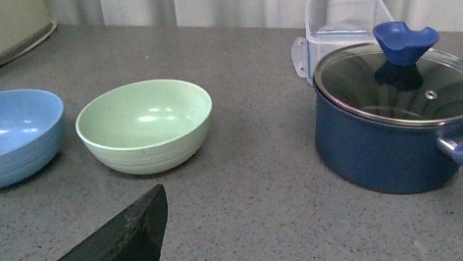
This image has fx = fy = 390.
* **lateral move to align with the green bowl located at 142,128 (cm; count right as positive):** -18
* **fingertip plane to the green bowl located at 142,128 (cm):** 30
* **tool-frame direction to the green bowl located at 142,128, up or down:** down
